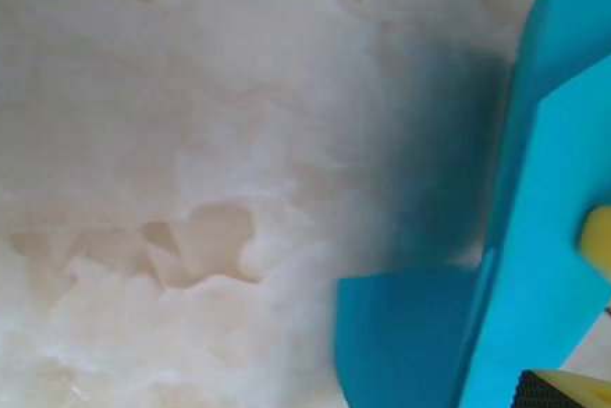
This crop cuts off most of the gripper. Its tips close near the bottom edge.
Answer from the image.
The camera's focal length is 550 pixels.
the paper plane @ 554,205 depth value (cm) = 15.6
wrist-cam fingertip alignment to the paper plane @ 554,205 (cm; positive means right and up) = [+8.9, +0.1]
